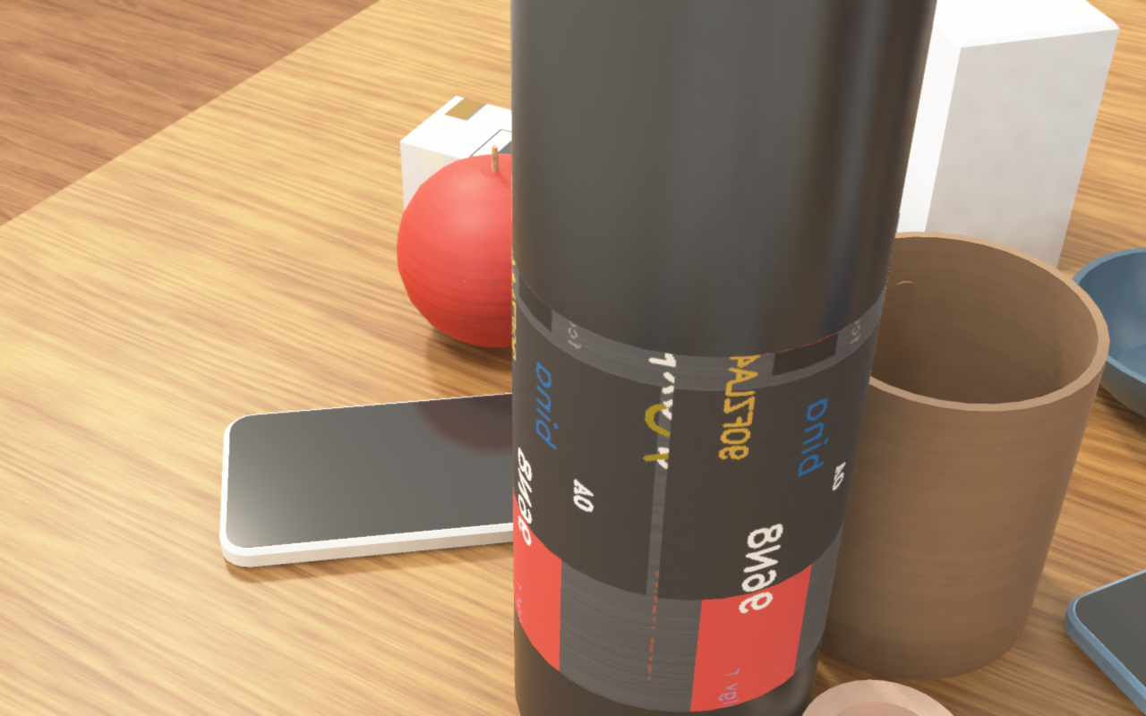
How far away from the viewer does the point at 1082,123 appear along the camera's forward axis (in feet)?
1.884

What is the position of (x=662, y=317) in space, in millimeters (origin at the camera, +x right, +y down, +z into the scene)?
(18, -8, 307)

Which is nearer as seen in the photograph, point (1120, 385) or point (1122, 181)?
point (1120, 385)

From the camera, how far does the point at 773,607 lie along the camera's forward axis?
14.39 inches

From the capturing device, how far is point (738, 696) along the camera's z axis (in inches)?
15.03

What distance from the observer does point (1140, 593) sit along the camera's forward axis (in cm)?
46.2

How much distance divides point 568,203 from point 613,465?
0.066 meters

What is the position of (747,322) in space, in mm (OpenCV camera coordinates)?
(36, -7, 307)

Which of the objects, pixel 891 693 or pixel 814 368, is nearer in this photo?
pixel 814 368

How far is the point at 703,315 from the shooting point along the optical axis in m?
0.305

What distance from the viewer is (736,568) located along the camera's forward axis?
0.351 m

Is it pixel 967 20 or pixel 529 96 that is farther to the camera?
pixel 967 20

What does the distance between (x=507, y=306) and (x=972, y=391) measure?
0.541ft

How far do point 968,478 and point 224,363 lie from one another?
0.950 ft

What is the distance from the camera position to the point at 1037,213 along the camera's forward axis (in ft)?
1.953

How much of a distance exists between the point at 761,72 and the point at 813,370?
0.250 feet

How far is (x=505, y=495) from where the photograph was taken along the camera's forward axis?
0.491 meters
